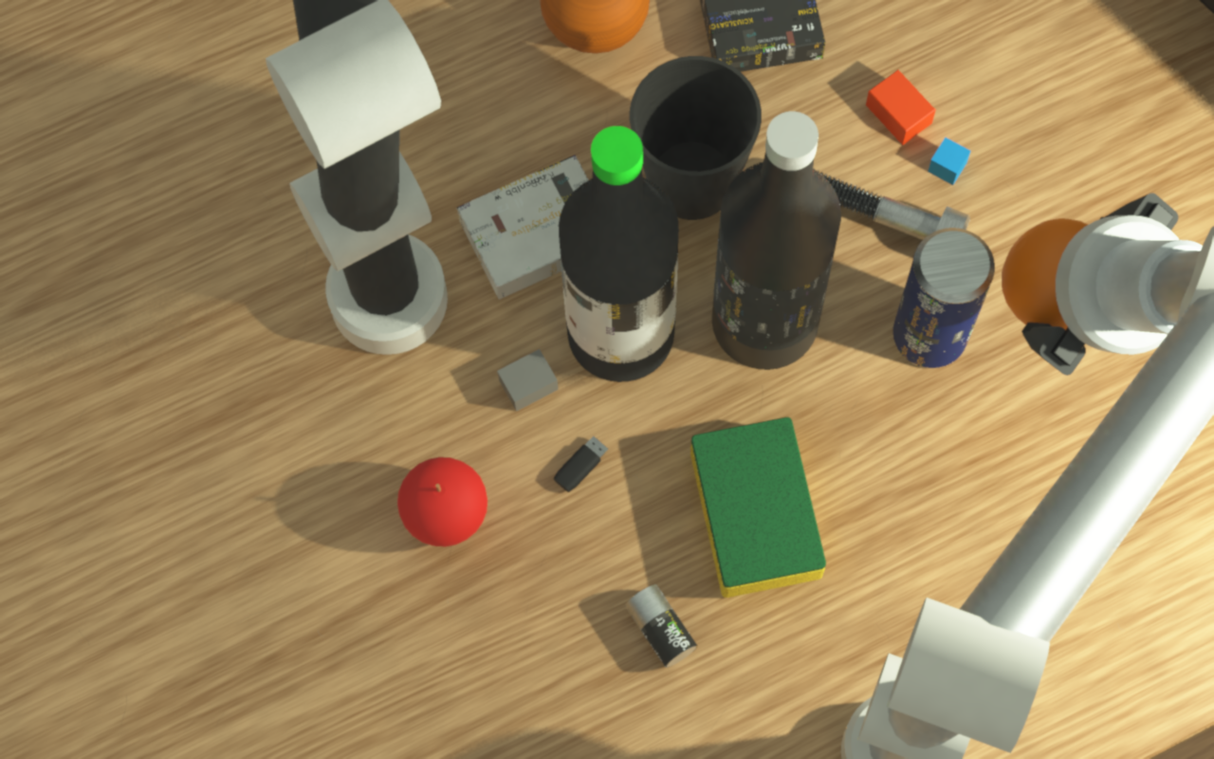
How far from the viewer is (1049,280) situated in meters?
1.379

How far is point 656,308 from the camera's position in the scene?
57.44 inches

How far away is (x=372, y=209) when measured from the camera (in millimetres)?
1345

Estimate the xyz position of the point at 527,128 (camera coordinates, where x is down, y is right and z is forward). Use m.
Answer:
(-0.184, -0.058, 1.635)

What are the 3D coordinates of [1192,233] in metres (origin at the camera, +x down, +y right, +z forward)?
(-0.104, 0.419, 1.601)

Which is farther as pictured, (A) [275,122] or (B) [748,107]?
(A) [275,122]

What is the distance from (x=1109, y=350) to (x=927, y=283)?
0.154 m

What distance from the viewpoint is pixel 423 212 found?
141.7 centimetres

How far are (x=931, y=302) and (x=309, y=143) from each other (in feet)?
1.557

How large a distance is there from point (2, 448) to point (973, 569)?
26.67 inches

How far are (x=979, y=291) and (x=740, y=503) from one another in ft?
0.701

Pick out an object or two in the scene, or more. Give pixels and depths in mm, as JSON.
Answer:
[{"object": "bottle", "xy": [619, 264], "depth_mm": 1381}, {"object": "sponge", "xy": [757, 507], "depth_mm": 1502}]

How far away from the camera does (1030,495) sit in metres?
1.538

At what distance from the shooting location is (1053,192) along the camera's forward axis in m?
1.613

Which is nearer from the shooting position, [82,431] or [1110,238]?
[1110,238]

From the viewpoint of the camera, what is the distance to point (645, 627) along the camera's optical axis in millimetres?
1490

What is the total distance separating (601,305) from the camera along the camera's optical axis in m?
1.435
